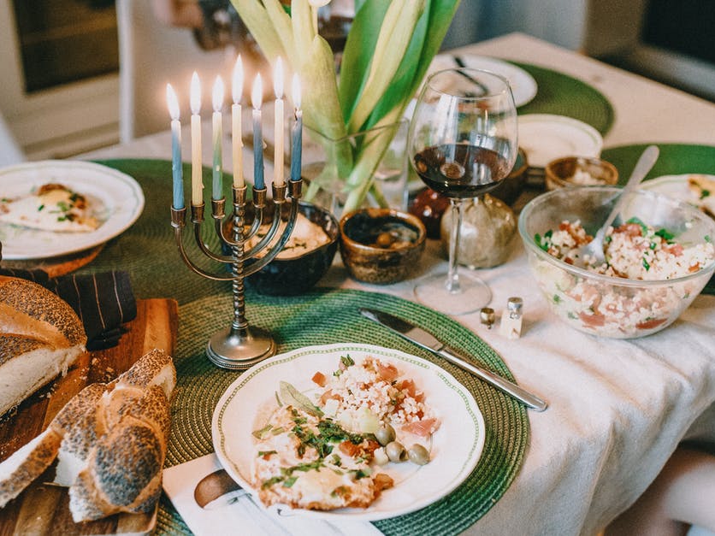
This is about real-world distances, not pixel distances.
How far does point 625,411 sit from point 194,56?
1.78 meters

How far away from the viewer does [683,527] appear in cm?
146

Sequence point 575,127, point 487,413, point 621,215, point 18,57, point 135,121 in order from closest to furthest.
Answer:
point 487,413 < point 621,215 < point 575,127 < point 135,121 < point 18,57

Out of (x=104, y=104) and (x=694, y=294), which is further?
(x=104, y=104)

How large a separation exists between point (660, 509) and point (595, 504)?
1.17 ft

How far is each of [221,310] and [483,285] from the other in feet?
1.39

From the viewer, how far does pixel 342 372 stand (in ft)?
3.31

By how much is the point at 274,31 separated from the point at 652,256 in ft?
2.26

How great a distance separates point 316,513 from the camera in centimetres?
80

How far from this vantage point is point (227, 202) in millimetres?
1420

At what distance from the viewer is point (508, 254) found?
1.37 metres

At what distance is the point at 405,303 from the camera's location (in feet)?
4.03

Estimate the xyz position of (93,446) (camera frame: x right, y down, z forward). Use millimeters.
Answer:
(-281, 190, 836)

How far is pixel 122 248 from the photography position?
1366 mm

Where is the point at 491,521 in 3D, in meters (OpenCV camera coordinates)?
(0.15, 0.29, 0.89)

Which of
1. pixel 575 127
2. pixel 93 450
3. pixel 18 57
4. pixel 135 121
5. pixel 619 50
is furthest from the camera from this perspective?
pixel 619 50

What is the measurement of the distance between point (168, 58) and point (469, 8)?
2.23m

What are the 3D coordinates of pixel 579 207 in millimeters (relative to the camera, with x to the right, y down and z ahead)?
(374, -102, 1336)

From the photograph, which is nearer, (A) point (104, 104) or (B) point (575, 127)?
(B) point (575, 127)

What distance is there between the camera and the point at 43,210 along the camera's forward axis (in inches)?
53.8

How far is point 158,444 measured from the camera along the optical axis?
855mm

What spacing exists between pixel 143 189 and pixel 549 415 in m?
0.91

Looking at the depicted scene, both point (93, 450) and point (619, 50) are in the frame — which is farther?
point (619, 50)
